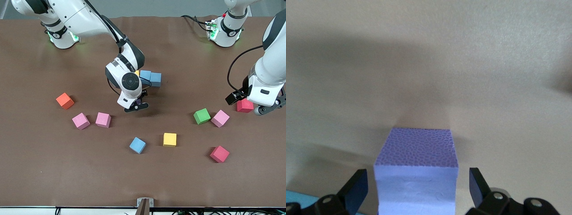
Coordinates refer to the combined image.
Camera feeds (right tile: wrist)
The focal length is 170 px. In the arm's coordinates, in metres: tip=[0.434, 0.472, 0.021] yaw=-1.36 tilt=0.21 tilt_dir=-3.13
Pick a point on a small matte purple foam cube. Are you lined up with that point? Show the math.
Small matte purple foam cube: at (416, 172)
Where the gripper would land: (418, 171)
Error right in the picture ≈ 0.002 m
Error up in the picture ≈ 0.028 m
Picture right, in the arm's axes = (cos(yaw), sin(yaw)) = (cos(-1.36), sin(-1.36)) = (0.209, -0.978)
Picture up, in the arm's axes = (-sin(yaw), cos(yaw)) = (0.978, 0.209)
Move = error right * picture right + error up * picture up = 0.002 * (0.209, -0.978) + 0.028 * (0.978, 0.209) = (0.028, 0.004) m
Goal = tip + move = (0.434, 0.472) + (0.028, 0.004) = (0.462, 0.476) m
Length of the move = sqrt(0.028^2 + 0.004^2) = 0.028 m
Lined up (within 0.02 m)? 0.028 >= 0.02, so no
